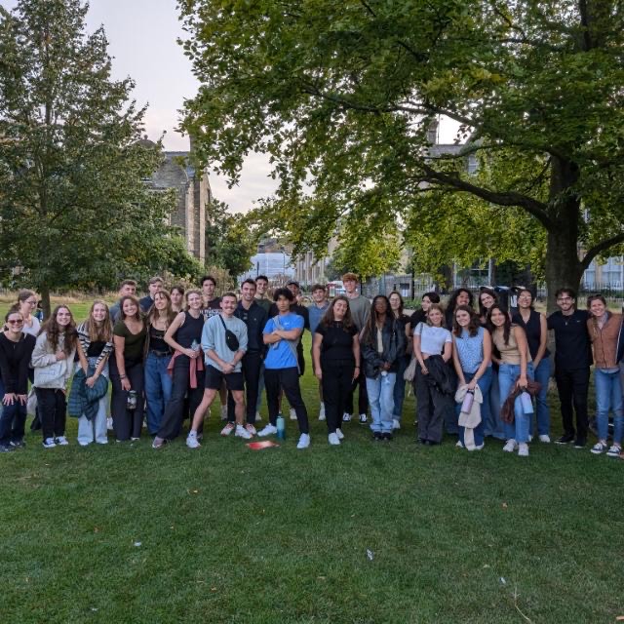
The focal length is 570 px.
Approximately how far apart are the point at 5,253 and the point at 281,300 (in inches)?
362

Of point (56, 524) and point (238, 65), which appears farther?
point (238, 65)

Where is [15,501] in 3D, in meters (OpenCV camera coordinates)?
(-2.75, 1.76, 5.30)

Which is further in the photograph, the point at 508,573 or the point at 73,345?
the point at 73,345

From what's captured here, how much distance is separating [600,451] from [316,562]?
4590mm

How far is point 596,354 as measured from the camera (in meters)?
7.18

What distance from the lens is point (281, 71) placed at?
291 inches

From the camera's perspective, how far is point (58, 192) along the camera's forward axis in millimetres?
13055

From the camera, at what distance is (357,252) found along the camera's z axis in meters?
12.6

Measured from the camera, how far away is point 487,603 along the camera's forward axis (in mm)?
3619

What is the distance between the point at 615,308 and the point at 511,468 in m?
20.4

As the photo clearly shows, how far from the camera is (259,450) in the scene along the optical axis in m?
6.99

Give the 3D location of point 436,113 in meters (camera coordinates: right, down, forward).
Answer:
(2.05, -3.28, 9.45)

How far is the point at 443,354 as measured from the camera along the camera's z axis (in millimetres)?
7531

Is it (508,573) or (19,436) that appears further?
(19,436)

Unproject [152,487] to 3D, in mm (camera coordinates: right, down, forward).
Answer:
(-1586, 1742, 5691)

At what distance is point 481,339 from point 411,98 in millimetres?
4404

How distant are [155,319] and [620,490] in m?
5.76

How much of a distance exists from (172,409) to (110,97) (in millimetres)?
9870

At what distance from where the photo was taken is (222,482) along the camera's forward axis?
585cm

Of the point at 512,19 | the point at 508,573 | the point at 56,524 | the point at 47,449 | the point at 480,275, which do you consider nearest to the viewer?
the point at 508,573

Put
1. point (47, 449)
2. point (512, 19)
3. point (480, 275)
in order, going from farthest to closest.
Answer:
point (480, 275)
point (512, 19)
point (47, 449)

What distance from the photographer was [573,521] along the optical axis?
496cm
